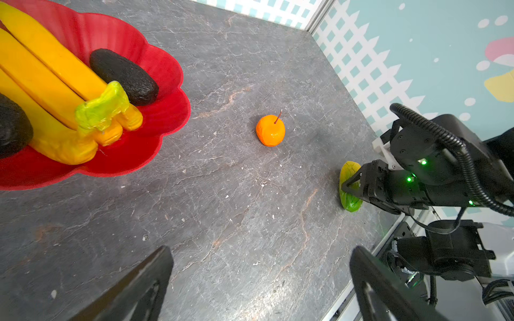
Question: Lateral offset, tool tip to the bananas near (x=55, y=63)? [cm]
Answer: My estimate is 24.5 cm left.

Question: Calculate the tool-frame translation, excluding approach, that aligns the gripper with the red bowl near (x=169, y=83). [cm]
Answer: Shift 14.3 cm left and 5.4 cm up.

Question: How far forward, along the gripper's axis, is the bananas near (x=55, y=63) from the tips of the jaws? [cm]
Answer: About 18.3 cm.

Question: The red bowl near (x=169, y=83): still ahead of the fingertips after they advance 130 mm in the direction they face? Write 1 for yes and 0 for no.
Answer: 1

